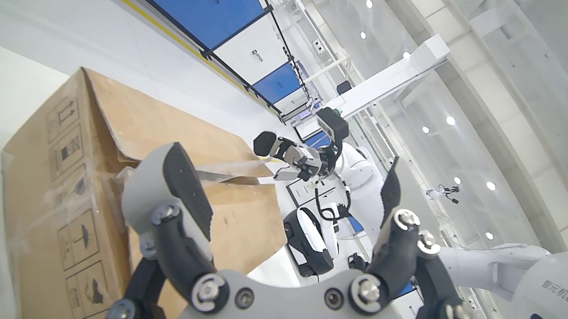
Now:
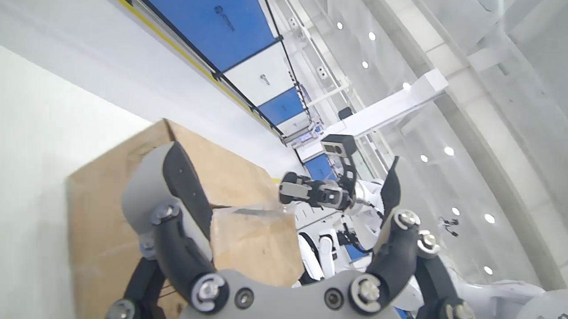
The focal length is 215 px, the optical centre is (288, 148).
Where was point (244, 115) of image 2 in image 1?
[239, 95]
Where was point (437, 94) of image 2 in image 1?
[438, 61]
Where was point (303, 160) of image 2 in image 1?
[303, 137]
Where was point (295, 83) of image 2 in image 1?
[290, 58]
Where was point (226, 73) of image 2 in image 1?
[215, 51]
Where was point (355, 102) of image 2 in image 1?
[354, 76]
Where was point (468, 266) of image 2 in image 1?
[469, 232]
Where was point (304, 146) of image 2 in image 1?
[303, 123]
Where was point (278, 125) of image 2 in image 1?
[276, 103]
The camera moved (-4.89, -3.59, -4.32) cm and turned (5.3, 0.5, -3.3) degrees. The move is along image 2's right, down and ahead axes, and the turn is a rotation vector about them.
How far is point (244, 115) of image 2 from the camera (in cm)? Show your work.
In image 1: (239, 95)
Lens distortion: small
Without the rotation = (239, 95) rotated by (-5.3, -0.5, 3.3) degrees = (240, 113)
Parallax in x = 240 - 244 = -4 px, too small to triangulate
Depth ≈ 345.3 cm
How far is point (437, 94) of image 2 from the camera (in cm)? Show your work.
In image 1: (438, 61)
Lens distortion: small
Without the rotation = (438, 61) rotated by (-5.3, -0.5, 3.3) degrees = (435, 92)
Parallax in x = 435 - 437 = -2 px, too small to triangulate
Depth ≈ 477.6 cm
